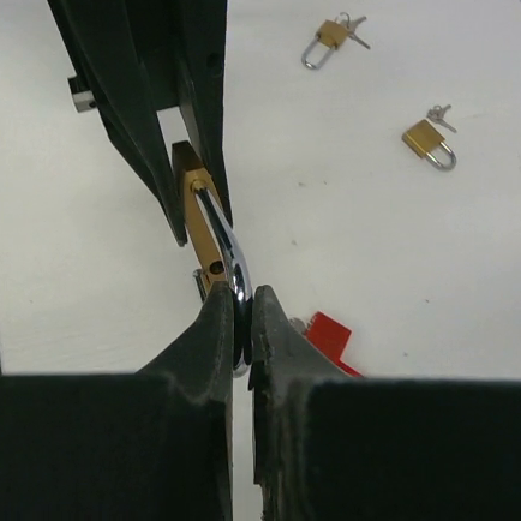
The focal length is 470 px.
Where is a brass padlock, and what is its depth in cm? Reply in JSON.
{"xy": [424, 139], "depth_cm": 48.3}
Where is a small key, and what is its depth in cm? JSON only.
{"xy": [437, 112], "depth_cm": 51.8}
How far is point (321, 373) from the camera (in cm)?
8.0
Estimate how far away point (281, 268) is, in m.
0.393
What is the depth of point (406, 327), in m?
0.393
